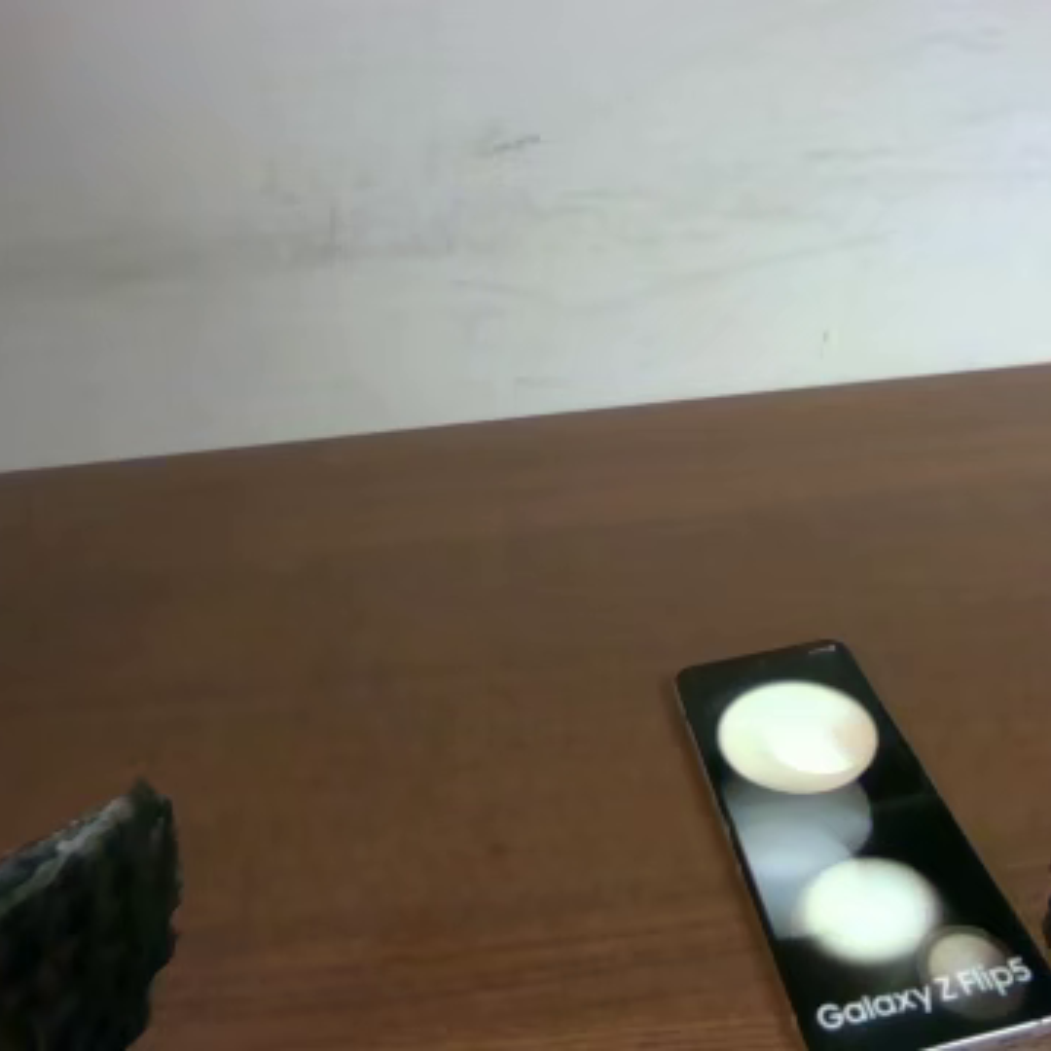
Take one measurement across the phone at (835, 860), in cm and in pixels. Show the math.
Actual size ≈ 7.1 cm
Edge pixels: (751, 892), (954, 817)
Size in pixels = √((954 − 751)² + (892 − 817)²) = 216 px
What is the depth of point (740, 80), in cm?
52.9
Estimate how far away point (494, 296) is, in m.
0.58
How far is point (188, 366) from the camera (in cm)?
59.6
